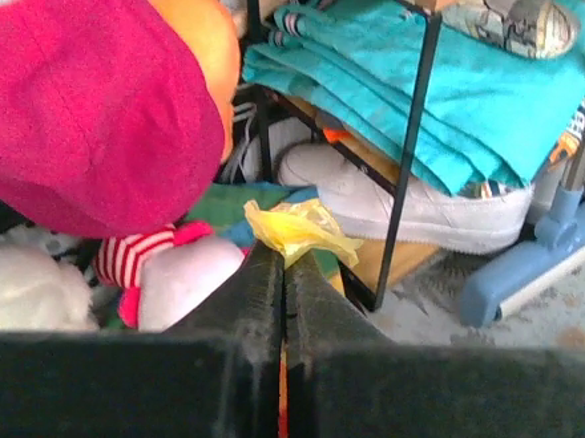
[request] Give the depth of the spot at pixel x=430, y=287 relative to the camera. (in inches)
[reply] 23.7
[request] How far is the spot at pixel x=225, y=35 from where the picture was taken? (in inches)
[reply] 15.8
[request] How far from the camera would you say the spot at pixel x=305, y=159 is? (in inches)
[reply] 24.2
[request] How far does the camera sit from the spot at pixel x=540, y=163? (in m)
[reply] 0.398
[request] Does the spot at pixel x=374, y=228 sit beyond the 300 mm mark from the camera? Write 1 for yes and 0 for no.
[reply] 1
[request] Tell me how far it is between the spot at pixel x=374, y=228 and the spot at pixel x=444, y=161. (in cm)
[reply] 19.9
